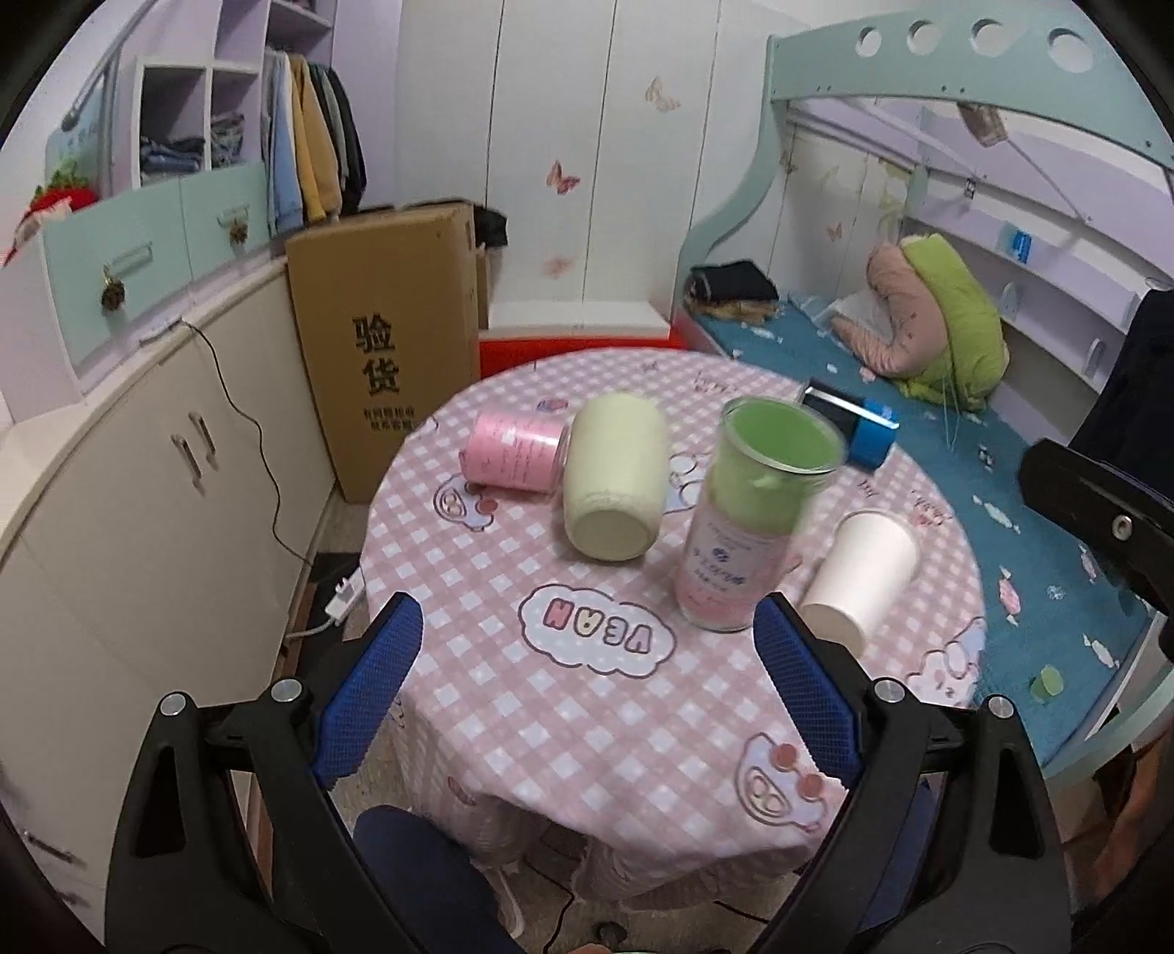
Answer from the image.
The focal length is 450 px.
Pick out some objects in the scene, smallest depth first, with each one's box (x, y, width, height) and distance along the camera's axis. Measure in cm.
1. pale green cup: [707, 396, 140, 141]; 22.3 cm
2. green transparent plastic cup: [674, 397, 173, 235]; 22.3 cm
3. white paper cup: [800, 509, 120, 150]; 24.2 cm
4. pink cup: [461, 409, 108, 85]; 32.6 cm
5. blue and black can: [801, 379, 99, 93]; 38.6 cm
6. yellow jacket: [289, 54, 53, 169]; 84.1 cm
7. brown cardboard box: [286, 205, 194, 298]; 93.5 cm
8. white power strip: [326, 569, 39, 56]; 100.2 cm
9. folded black cloth: [686, 260, 93, 45]; 149.7 cm

